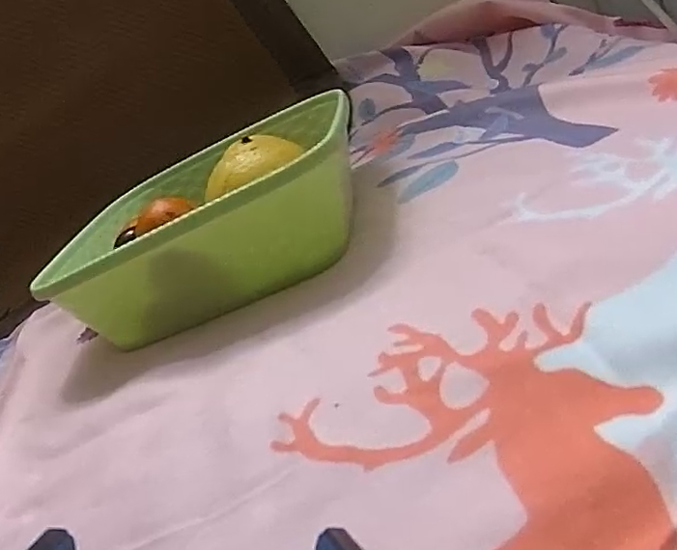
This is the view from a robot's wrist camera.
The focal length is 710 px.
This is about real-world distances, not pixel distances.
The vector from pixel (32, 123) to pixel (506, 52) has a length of 38 cm.
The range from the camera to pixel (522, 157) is 33 cm.
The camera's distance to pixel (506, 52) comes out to 53 cm.
